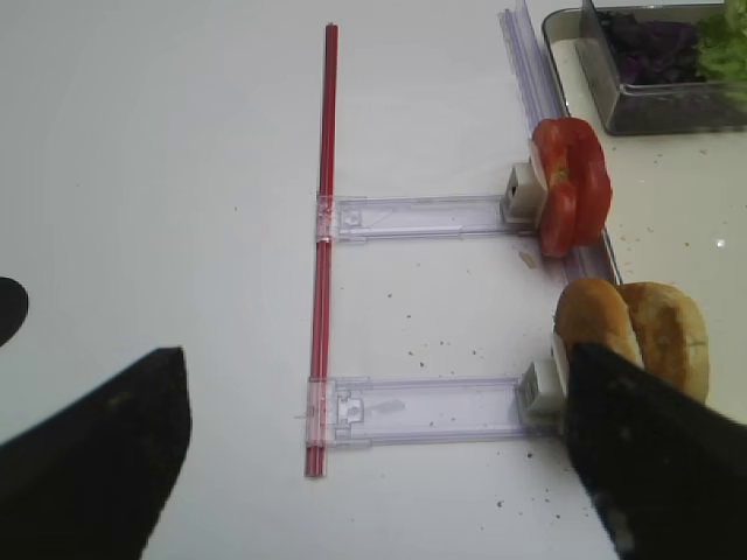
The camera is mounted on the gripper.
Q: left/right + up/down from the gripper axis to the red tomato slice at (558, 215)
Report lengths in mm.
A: right: 111 mm, down: 34 mm
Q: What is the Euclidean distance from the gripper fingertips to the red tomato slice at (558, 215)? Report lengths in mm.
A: about 251 mm
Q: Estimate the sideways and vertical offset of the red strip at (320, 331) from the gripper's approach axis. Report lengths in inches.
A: left: 1.3 in, down: 4.2 in
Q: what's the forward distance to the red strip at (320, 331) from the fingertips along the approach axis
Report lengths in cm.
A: about 21.5 cm
